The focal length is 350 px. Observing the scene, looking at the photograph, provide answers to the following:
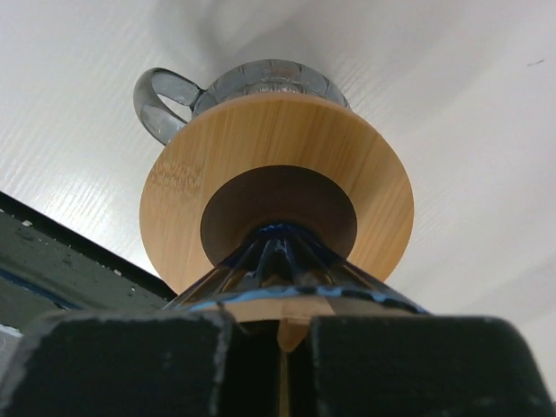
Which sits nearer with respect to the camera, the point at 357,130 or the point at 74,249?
the point at 357,130

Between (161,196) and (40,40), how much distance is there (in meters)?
0.144

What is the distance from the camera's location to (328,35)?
8.20 inches

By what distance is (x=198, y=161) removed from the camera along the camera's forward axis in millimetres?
134

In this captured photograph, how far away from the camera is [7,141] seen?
23.6 centimetres

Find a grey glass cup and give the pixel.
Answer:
(264,76)

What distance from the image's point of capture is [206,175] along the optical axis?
0.450 feet

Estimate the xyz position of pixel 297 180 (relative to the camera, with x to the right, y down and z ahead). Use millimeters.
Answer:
(8, -11, 136)

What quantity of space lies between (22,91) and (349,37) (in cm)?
20.3

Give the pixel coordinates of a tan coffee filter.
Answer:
[294,329]

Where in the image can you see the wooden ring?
(273,145)

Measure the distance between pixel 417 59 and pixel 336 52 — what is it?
52mm

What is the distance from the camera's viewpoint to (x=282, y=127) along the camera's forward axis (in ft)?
0.420

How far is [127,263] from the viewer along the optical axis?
29.7cm

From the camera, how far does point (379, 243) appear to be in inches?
6.25

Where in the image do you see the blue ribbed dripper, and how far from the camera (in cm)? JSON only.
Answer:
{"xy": [282, 261], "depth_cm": 11.6}

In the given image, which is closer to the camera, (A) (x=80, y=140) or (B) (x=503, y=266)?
(A) (x=80, y=140)

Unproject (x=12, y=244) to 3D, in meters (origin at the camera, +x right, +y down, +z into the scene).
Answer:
(-0.208, 0.029, 0.277)

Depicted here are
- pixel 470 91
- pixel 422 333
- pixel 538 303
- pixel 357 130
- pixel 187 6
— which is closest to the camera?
pixel 422 333

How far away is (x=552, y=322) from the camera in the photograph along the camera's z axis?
0.362m
